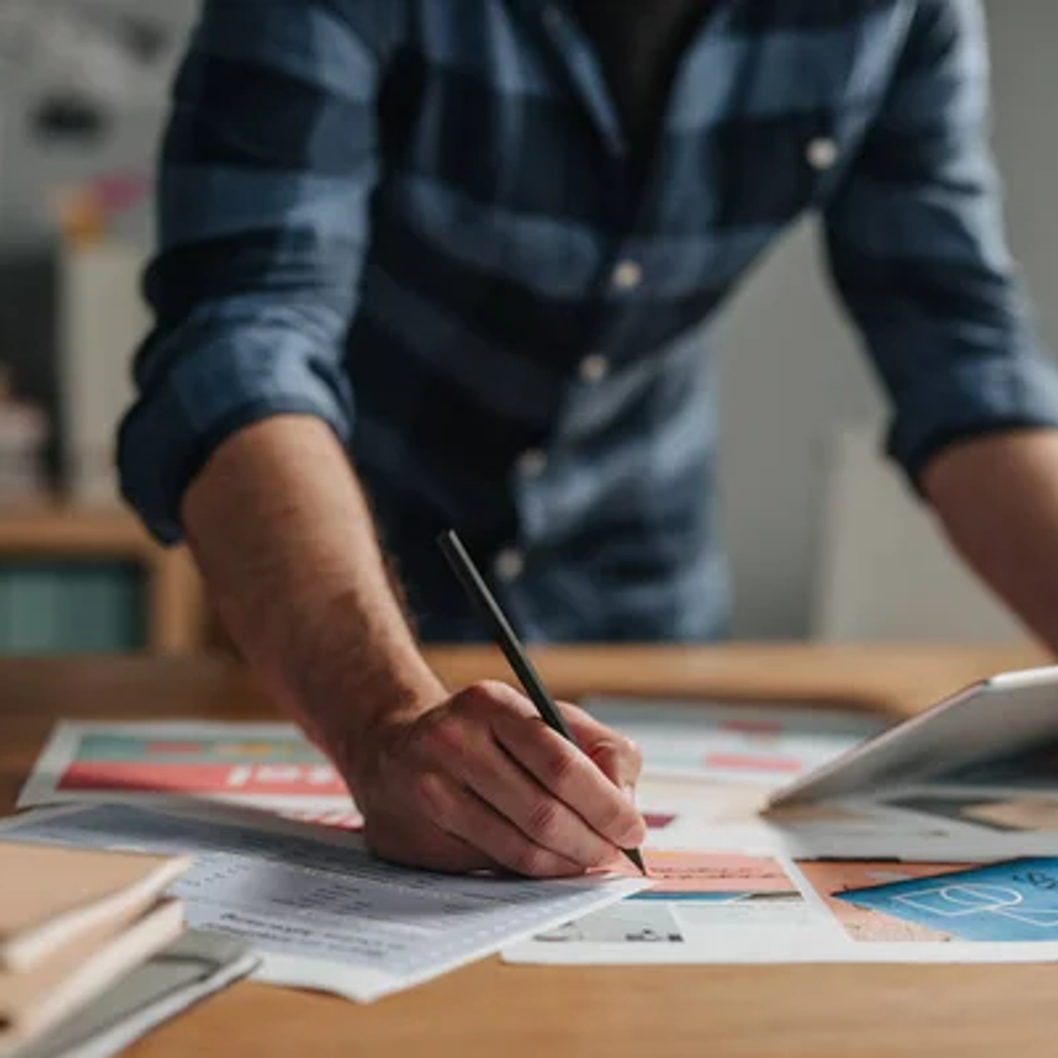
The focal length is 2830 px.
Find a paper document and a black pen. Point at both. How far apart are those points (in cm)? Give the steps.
Paper document: at (897, 905), depth ≈ 112.5 cm
Black pen: at (511, 646), depth ≈ 115.6 cm
Gap across the image ≈ 18.5 cm
Depth gap = 115.6 − 112.5 = 3.1 cm
Total distance = √(gap across the image² + depth gap²) = √(18.5² + 3.1²) = 18.8 cm
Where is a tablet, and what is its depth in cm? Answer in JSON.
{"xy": [1019, 715], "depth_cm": 129.1}
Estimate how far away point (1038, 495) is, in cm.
160.7
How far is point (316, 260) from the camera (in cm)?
144.0
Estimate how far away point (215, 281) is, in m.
1.432
